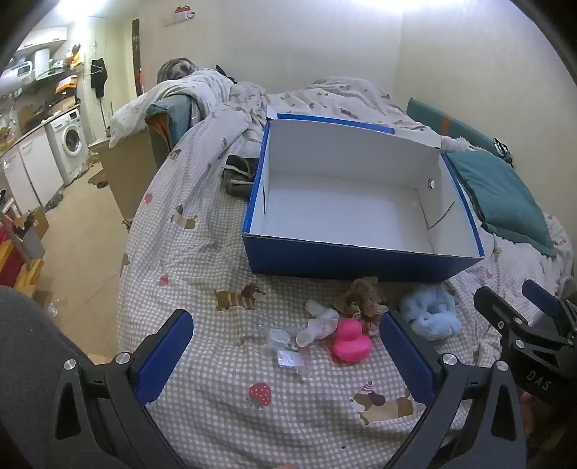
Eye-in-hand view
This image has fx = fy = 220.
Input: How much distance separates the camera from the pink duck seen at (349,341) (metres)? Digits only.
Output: 0.23
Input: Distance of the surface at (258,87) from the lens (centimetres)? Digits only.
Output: 124
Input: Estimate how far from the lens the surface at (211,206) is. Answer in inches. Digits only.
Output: 16
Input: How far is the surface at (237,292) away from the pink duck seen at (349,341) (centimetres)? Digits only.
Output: 16
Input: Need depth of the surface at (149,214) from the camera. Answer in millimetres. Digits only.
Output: 371
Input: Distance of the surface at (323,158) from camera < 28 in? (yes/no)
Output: Yes
